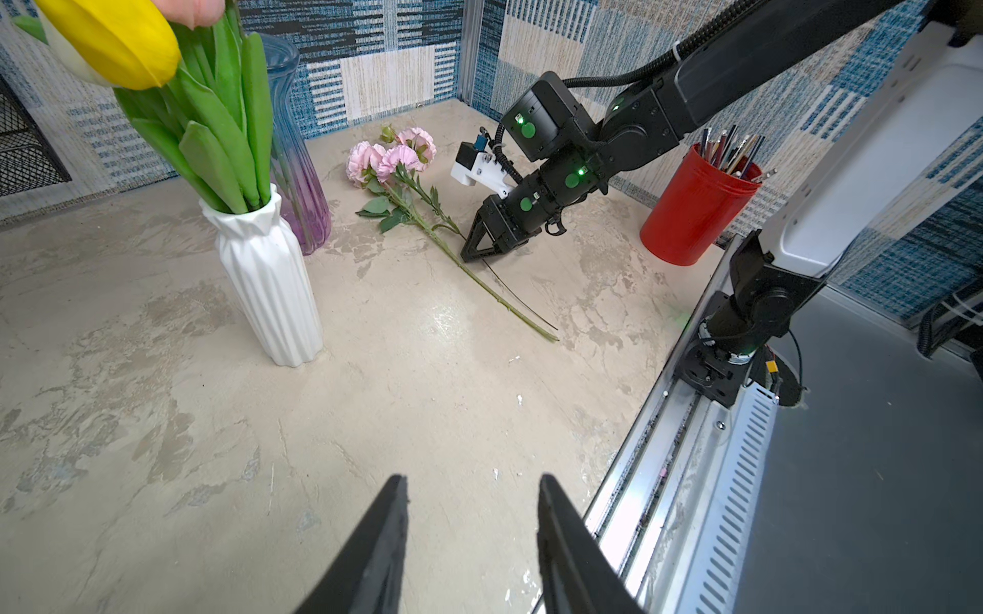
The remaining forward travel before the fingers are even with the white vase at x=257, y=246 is 18.8 cm.
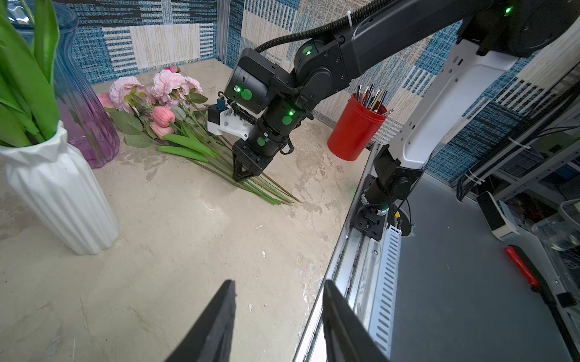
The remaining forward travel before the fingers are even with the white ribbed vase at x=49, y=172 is 11.0 cm.
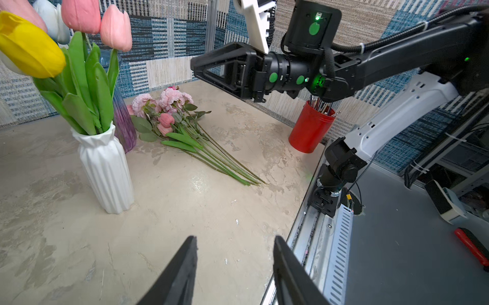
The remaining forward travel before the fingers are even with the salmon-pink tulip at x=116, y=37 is 17.6 cm.
